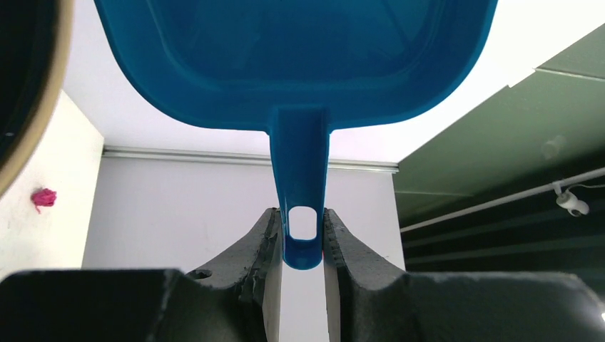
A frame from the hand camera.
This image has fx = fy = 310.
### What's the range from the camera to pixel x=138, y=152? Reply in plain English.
Roughly 97.9 cm from the viewpoint.

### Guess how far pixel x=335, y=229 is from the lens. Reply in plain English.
It's about 10.6 cm away.

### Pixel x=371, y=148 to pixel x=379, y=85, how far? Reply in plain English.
I get 98.5 cm.

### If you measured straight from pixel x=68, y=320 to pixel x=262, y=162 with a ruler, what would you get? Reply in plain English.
Estimated: 108.4 cm.

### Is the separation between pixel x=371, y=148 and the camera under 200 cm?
yes

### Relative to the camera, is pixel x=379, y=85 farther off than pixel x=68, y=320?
yes

